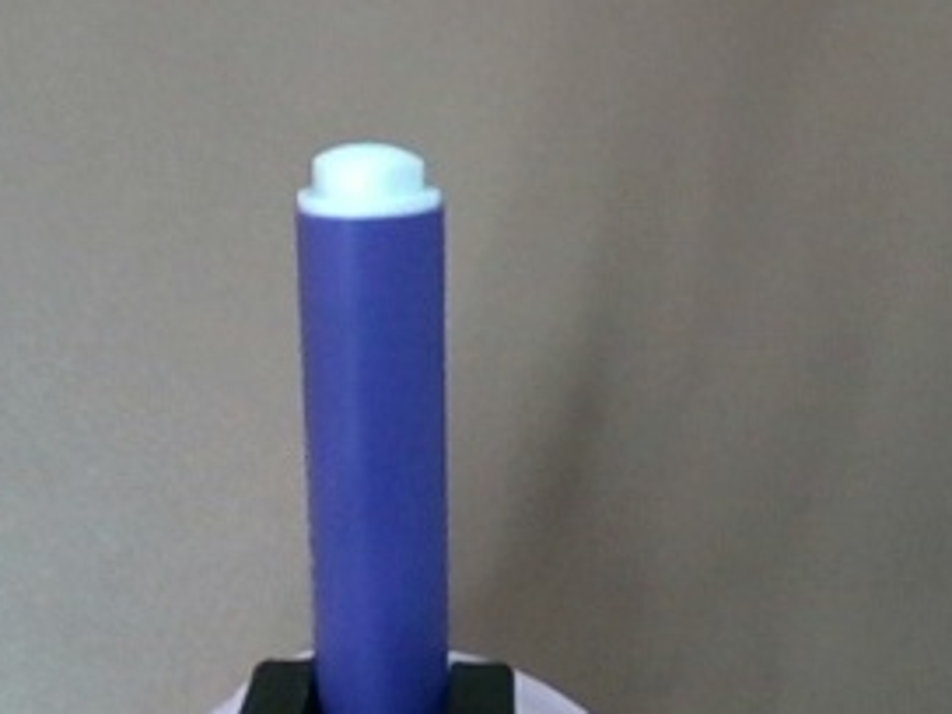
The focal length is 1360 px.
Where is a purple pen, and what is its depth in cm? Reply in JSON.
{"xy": [369, 215], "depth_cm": 13.1}
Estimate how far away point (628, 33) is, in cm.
32.4
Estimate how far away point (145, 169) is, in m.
0.30
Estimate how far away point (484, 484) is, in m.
0.30
